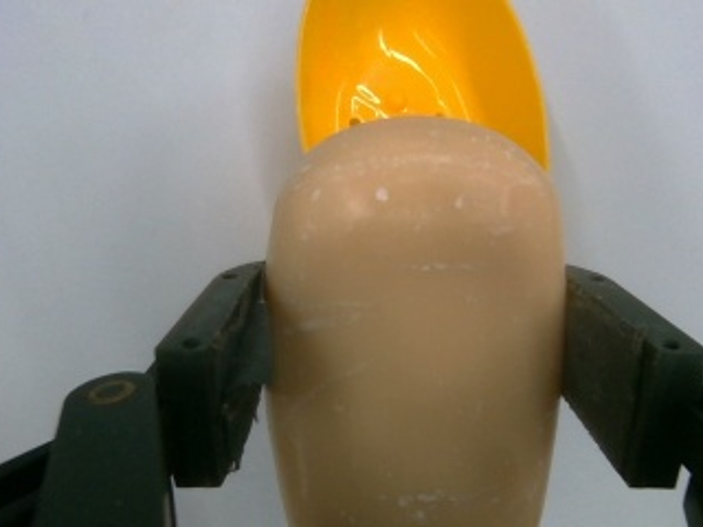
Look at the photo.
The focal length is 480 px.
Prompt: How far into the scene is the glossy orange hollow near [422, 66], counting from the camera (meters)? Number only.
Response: 0.169

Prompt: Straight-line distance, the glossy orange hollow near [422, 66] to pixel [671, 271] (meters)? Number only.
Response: 0.134

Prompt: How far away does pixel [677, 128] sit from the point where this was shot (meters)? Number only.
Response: 0.201

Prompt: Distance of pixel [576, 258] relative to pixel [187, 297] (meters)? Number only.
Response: 0.156

